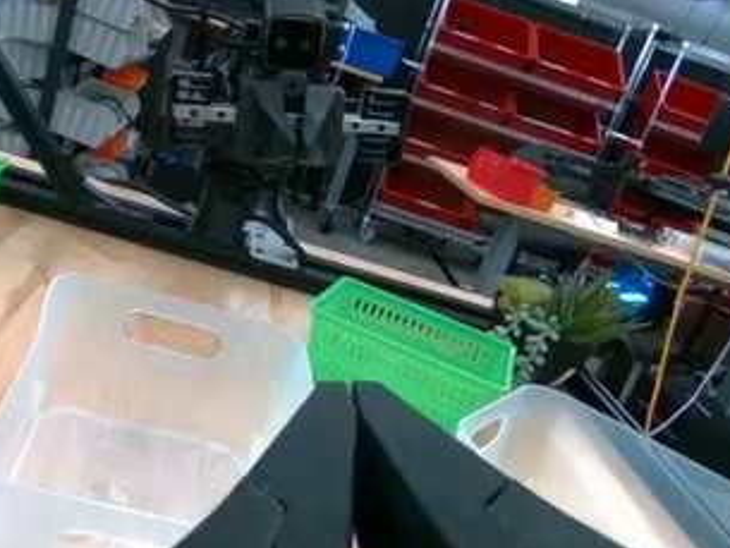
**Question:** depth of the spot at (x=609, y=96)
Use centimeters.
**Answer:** 428.8 cm.

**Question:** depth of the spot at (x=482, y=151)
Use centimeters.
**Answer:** 264.2 cm.

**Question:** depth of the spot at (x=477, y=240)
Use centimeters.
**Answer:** 434.5 cm.

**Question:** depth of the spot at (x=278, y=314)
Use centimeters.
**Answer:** 66.4 cm.

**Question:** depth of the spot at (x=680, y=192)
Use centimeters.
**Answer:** 365.3 cm.

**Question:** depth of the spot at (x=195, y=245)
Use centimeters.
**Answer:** 71.7 cm.

